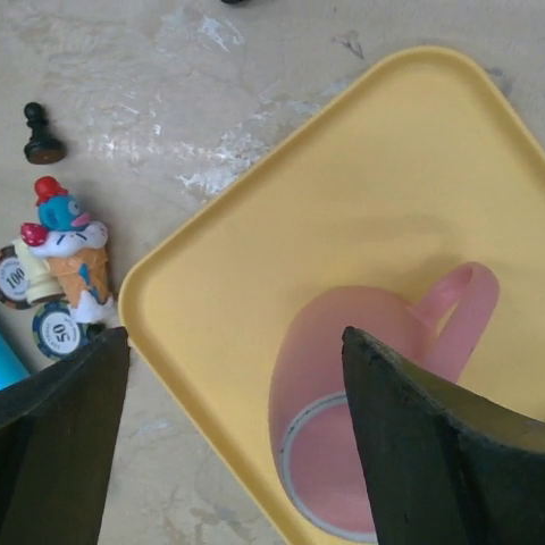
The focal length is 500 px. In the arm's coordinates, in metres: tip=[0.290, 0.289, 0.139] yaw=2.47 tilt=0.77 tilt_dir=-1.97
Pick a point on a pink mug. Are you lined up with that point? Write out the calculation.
Pink mug: pixel (317, 358)
Where the gripper would land if lowered vertically: (291, 311)
Error right in the image ≈ 0.021 m
Error up in the image ≈ -0.005 m
Image right, in the arm's axes = (cos(yaw), sin(yaw)) = (cos(2.47), sin(2.47)) = (-0.783, 0.622)
Image up, in the arm's axes = (-sin(yaw), cos(yaw)) = (-0.622, -0.783)
Move = error right * image right + error up * image up = 0.021 * (-0.783, 0.622) + (-0.005) * (-0.622, -0.783) = (-0.013, 0.017) m
New position = tip + move = (0.290, 0.289) + (-0.013, 0.017) = (0.277, 0.306) m
Length of the move = sqrt((-0.013)^2 + 0.017^2) = 0.021 m
Lined up (within 0.02 m)? 0.021 >= 0.02, so no
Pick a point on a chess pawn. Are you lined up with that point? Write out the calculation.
Chess pawn: pixel (42, 136)
Where the gripper would land if lowered vertically: (291, 311)
Error right in the image ≈ -0.135 m
Error up in the image ≈ 0.094 m
Image right, in the arm's axes = (cos(yaw), sin(yaw)) = (cos(2.47), sin(2.47)) = (-0.783, 0.622)
Image up, in the arm's axes = (-sin(yaw), cos(yaw)) = (-0.622, -0.783)
Move = error right * image right + error up * image up = -0.135 * (-0.783, 0.622) + 0.094 * (-0.622, -0.783) = (0.047, -0.158) m
New position = tip + move = (0.290, 0.289) + (0.047, -0.158) = (0.337, 0.131) m
Length of the move = sqrt(0.047^2 + (-0.158)^2) = 0.165 m
Lined up (within 0.02 m)? 0.165 >= 0.02, so no
